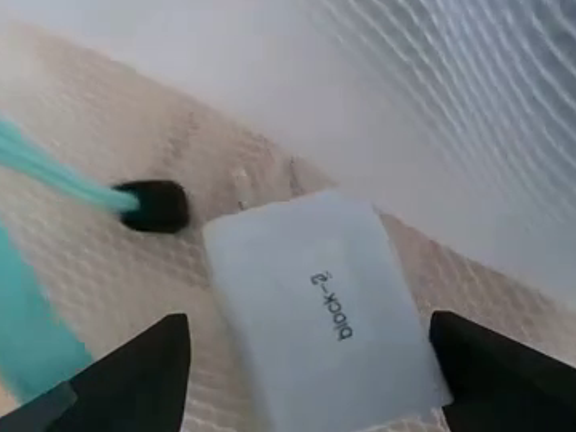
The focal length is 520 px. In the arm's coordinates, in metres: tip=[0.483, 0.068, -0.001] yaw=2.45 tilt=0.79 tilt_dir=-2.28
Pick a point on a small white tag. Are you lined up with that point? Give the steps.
Small white tag: at (328, 319)
Going straight down, the gripper lands at: (314, 336)
Error right in the image ≈ 0.002 m
Error up in the image ≈ 0.001 m
Image right, in the arm's axes = (cos(yaw), sin(yaw)) = (cos(2.45), sin(2.45)) = (-0.770, 0.638)
Image up, in the arm's axes = (-sin(yaw), cos(yaw)) = (-0.638, -0.770)
Move = error right × image right + error up × image up = 0.002 × (-0.770, 0.638) + 0.001 × (-0.638, -0.770) = (-0.002, 0.001) m
Target = tip + move = (0.483, 0.068) + (-0.002, 0.001) = (0.481, 0.069) m
Distance to move = √((-0.002)² + 0.001²) = 0.002 m
Lined up (within 0.02 m)? 0.002 < 0.02, so yes
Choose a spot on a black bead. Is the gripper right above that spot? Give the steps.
Black bead: at (154, 204)
Going straight down, the gripper lands at: (314, 336)
Error right in the image ≈ -0.036 m
Error up in the image ≈ 0.031 m
Image right, in the arm's axes = (cos(yaw), sin(yaw)) = (cos(2.45), sin(2.45)) = (-0.770, 0.638)
Image up, in the arm's axes = (-sin(yaw), cos(yaw)) = (-0.638, -0.770)
Move = error right × image right + error up × image up = -0.036 × (-0.770, 0.638) + 0.031 × (-0.638, -0.770) = (0.008, -0.047) m
Target = tip + move = (0.483, 0.068) + (0.008, -0.047) = (0.491, 0.021) m
Distance to move = √(0.008² + (-0.047)²) = 0.048 m
Lined up (within 0.02 m)? 0.048 ≥ 0.02, so no
